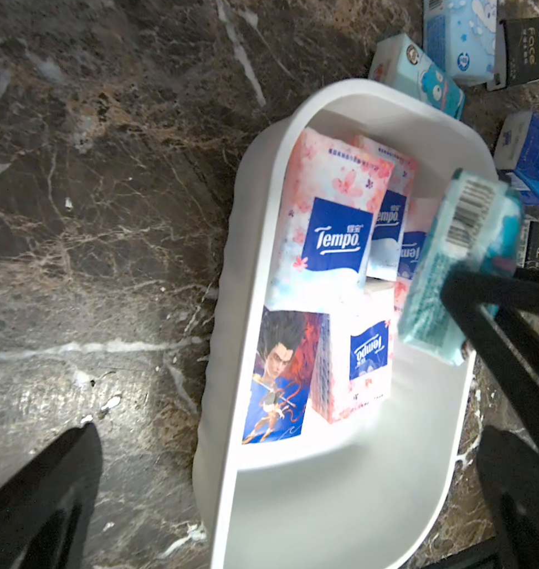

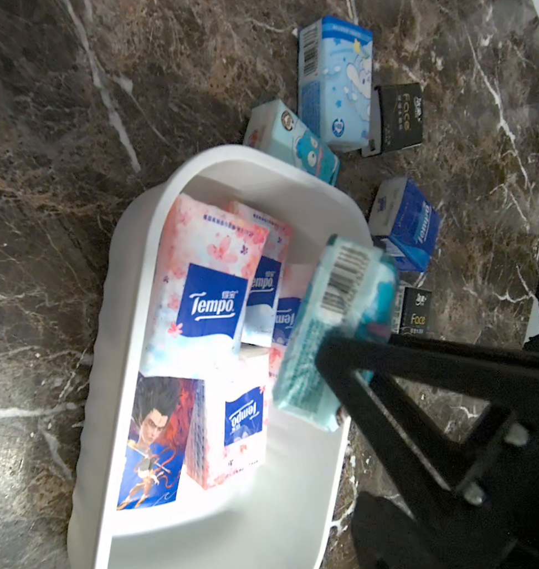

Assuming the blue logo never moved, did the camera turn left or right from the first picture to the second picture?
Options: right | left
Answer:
right
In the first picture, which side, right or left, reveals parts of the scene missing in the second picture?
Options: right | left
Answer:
left
